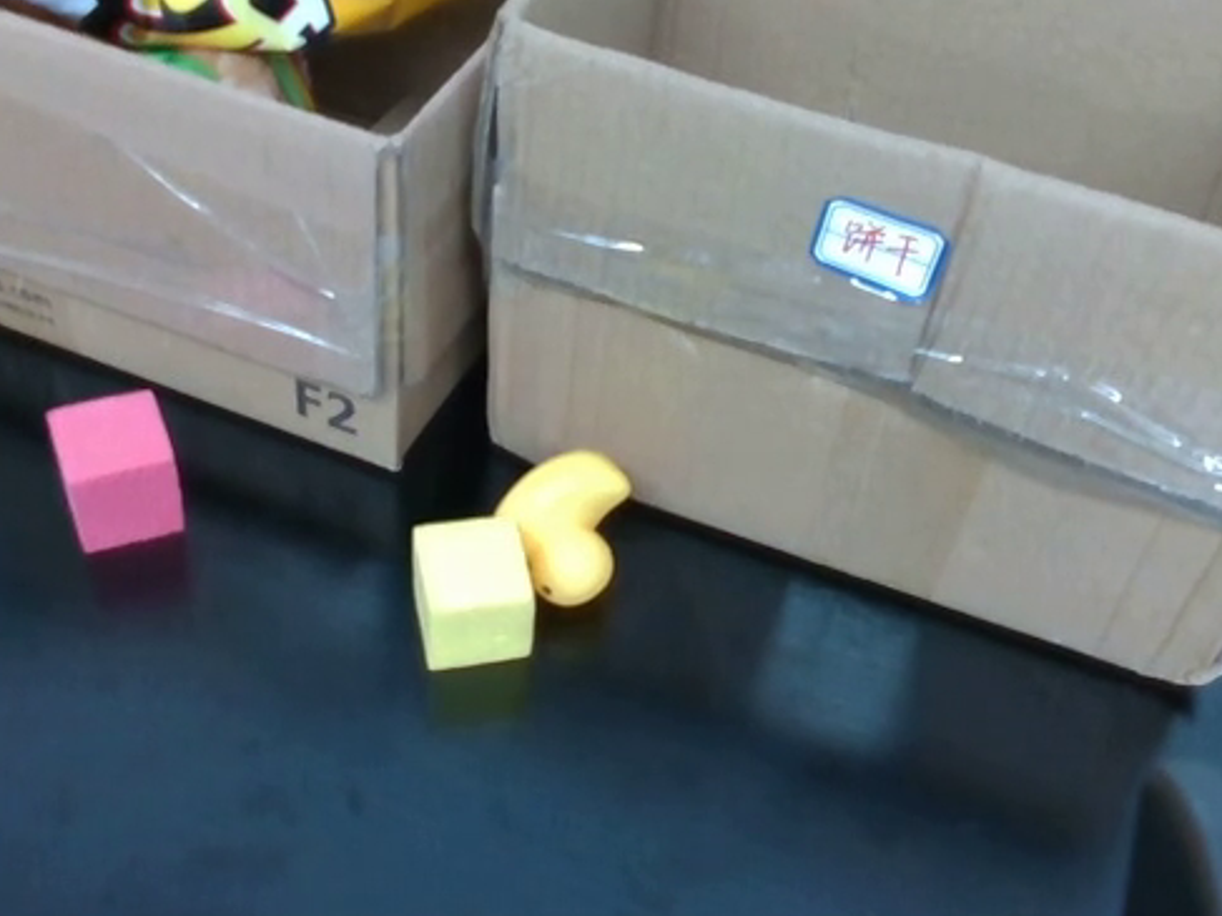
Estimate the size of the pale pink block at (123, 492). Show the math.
Physical size ≈ 5.3 cm
Edge pixels: (101, 400), (136, 544)
Size in the image = √((136 − 101)² + (544 − 400)²) = 148 px
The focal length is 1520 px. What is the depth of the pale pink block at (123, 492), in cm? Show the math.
Distance = focal length × physical size ÷ size in the image = 1520 × 5.3 ÷ 148 = 54.4 cm
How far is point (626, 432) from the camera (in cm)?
55.8
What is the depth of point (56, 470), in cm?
55.7
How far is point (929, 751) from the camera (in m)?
0.518
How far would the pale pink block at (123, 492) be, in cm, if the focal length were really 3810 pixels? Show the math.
Distance = focal length × physical size ÷ size in the image = 3810 × 5.3 ÷ 148 = 136.4 cm
